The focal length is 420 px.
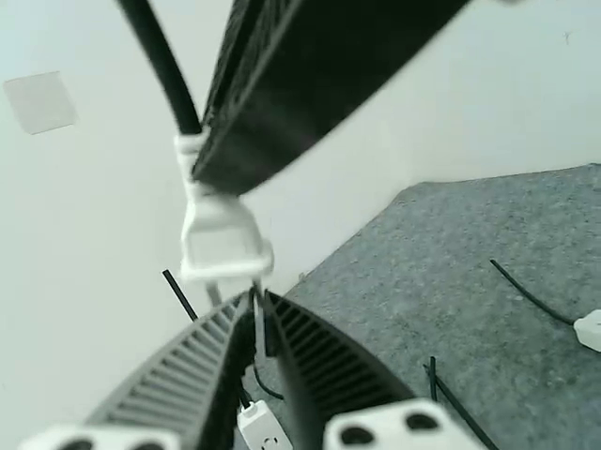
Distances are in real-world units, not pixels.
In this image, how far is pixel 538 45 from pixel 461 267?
31.7 cm

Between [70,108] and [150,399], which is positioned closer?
[150,399]

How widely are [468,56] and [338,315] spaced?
427mm

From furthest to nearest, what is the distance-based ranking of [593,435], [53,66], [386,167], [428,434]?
[386,167], [53,66], [593,435], [428,434]

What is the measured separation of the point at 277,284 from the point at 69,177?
306 mm

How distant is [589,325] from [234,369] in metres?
0.322

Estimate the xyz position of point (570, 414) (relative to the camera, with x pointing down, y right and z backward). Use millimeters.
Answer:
(127, 182, -283)

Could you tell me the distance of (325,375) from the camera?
0.299ft

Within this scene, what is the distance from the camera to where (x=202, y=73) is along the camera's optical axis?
56.1cm

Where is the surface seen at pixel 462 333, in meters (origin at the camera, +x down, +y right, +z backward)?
(0.101, 0.154, -0.398)

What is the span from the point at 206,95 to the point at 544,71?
0.452 metres

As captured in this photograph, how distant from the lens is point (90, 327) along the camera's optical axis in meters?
0.471

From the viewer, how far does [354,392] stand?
86 mm

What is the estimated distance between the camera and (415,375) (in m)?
0.374

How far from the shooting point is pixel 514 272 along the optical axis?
1.473 ft

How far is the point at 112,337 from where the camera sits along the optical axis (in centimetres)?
48.4

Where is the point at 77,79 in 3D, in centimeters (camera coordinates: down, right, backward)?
(-16.3, -24.5, -47.2)

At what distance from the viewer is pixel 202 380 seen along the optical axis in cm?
8.9

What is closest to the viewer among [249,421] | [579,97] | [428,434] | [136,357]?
[428,434]

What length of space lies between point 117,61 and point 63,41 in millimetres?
58

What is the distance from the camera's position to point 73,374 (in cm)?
45.8

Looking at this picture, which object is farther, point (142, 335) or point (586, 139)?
point (586, 139)

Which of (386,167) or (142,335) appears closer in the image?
(142,335)
